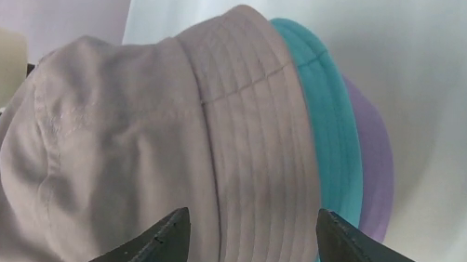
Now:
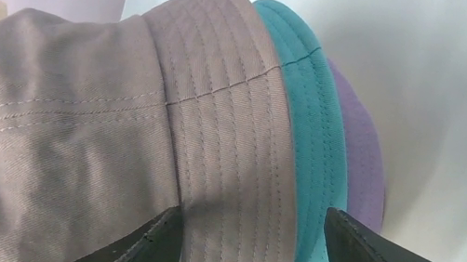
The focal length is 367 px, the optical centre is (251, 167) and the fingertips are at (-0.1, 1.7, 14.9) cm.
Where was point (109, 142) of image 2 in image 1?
[156, 134]
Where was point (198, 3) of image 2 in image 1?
[221, 24]
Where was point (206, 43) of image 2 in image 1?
[230, 52]
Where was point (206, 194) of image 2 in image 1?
[238, 174]
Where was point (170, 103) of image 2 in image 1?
[205, 102]
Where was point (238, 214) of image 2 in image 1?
[268, 190]
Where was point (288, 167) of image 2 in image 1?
[309, 147]
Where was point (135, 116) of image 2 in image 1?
[176, 113]
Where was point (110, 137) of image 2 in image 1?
[157, 130]
